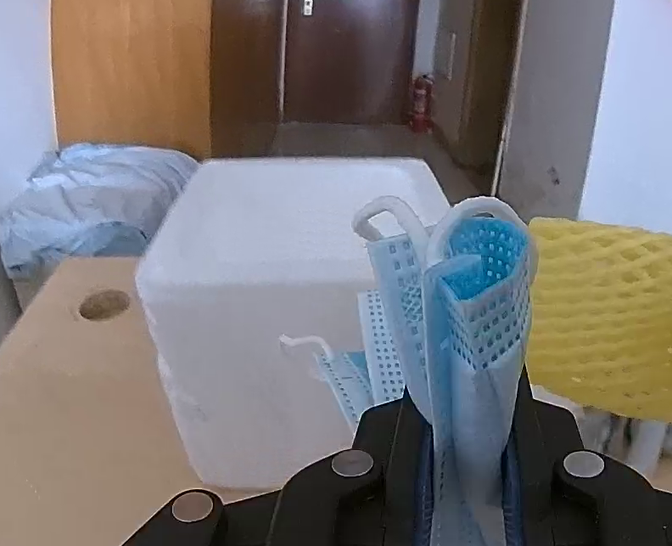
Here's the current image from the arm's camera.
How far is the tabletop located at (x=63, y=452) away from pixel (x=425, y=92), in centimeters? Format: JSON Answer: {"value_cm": 389.7}
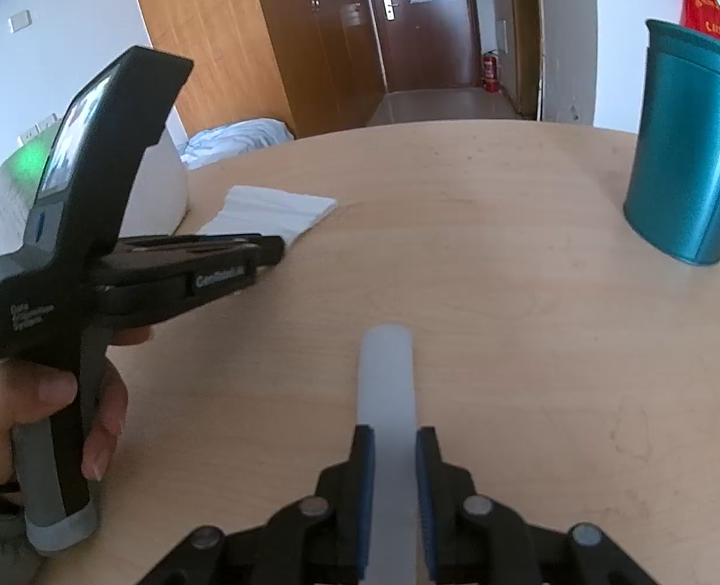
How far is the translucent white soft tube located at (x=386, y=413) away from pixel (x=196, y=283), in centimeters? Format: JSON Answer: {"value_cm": 8.8}
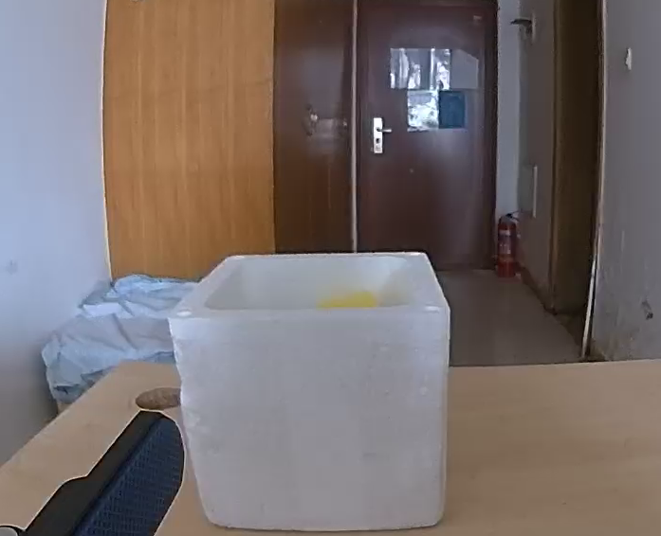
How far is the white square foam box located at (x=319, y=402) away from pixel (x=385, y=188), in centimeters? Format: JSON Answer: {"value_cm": 394.6}
